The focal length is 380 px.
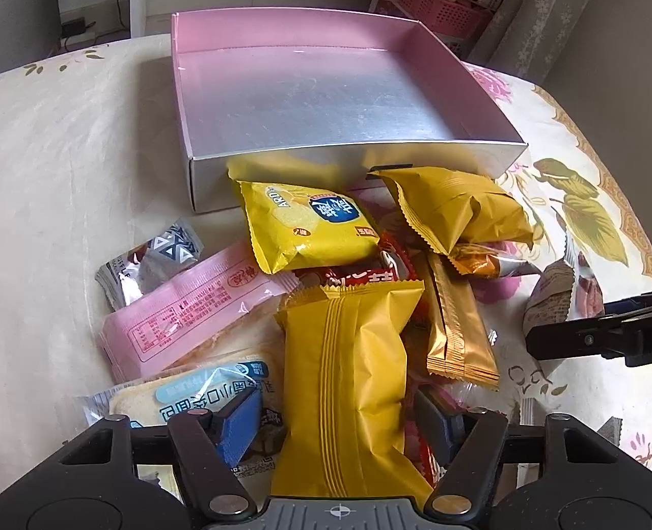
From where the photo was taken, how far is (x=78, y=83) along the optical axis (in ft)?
0.814

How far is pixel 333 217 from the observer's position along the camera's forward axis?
8.02 inches

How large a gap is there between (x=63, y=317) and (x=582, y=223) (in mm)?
429

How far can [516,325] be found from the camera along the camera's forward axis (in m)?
0.230

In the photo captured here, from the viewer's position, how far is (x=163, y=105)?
10.01 inches

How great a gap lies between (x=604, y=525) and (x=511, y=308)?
214 mm

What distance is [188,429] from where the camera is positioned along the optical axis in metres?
0.081

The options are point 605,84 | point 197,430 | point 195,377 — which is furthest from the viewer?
point 605,84

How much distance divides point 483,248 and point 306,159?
0.385 feet

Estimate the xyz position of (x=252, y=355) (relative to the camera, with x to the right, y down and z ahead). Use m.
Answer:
(-0.033, 0.040, 0.164)

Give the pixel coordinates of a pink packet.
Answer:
[179,316]

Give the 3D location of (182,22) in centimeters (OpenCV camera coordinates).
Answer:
(-12.5, -21.3, 26.4)

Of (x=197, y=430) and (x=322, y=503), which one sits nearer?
(x=322, y=503)

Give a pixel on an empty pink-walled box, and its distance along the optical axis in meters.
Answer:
(301, 97), 0.288 meters

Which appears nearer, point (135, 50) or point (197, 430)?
point (197, 430)

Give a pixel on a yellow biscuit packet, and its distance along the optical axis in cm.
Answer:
(306, 224), 18.8 cm

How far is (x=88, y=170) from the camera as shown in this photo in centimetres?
21.3

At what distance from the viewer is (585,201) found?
1.115ft

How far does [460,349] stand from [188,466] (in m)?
0.134

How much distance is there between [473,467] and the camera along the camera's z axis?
0.217 feet
